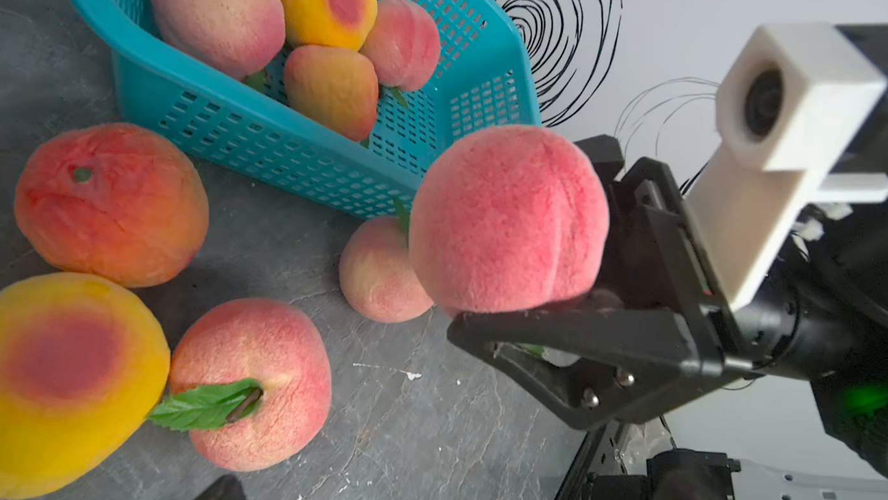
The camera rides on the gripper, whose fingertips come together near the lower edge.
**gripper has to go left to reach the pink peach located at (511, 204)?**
no

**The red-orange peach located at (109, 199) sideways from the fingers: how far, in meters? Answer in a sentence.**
The side-to-side move that centers the gripper on the red-orange peach located at (109, 199) is 0.14 meters to the left.

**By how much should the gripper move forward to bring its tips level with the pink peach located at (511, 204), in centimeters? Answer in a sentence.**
In the gripper's forward direction, the gap from the tips to the pink peach located at (511, 204) measures 6 centimeters.

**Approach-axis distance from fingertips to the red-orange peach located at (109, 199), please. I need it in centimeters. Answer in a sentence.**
Depth-wise, along the approach, the red-orange peach located at (109, 199) lies in front of the fingers by 10 centimeters.

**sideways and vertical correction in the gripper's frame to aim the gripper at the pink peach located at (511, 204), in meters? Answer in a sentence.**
To center the pink peach located at (511, 204) on the tool axis, the gripper moves 0.02 meters to the right and 0.04 meters up.

